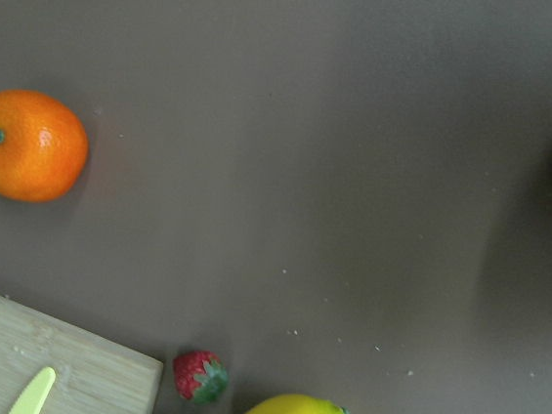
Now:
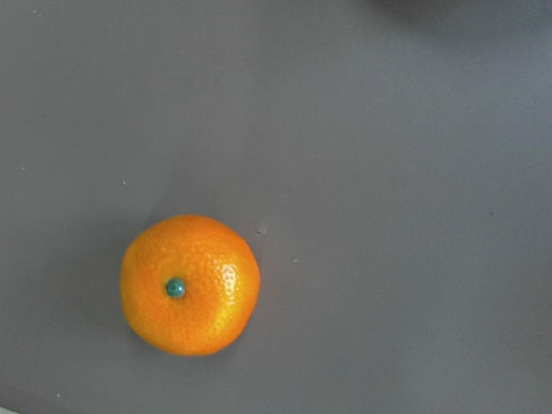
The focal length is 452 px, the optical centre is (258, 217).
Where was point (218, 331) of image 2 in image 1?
[29, 171]
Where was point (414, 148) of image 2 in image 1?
[213, 41]
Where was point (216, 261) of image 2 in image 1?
[28, 115]
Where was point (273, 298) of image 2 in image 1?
[104, 166]
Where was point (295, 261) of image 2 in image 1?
[121, 136]
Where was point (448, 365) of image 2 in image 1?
[233, 219]
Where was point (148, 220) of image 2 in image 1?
hidden
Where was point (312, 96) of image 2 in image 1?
out of view
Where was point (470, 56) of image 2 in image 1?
out of view
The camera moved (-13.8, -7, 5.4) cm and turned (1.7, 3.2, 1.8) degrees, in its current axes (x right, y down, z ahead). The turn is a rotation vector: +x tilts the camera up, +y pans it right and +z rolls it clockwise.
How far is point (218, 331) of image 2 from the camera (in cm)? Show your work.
Same point in image 1: (29, 171)
Lens distortion: small
Without the rotation = (29, 171) rotated by (-1.7, -3.2, -1.8) degrees = (-4, 191)
Disparity in x = -4 - 218 = -222 px
Pixels from centre = -4 - 258 = -262 px
Depth = (focal length × move right - pixels from centre × move ahead) / disparity = (452 × (-13.8) - (-262) × 5.4) / (-222) = (-6237.6 - (-1414.8)) / (-222) = -4822.8 / (-222) = 21.7 cm
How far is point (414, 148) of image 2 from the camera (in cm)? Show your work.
Same point in image 1: (213, 41)
Lens distortion: small
Without the rotation = (213, 41) rotated by (-1.7, -3.2, -1.8) degrees = (183, 57)
Disparity in x = 183 - 414 = -231 px
Pixels from centre = 183 - 258 = -75 px
Depth = (focal length × move right - pixels from centre × move ahead) / disparity = (452 × (-13.8) - (-75) × 5.4) / (-231) = (-6237.6 - (-405)) / (-231) = -5832.6 / (-231) = 25.2 cm
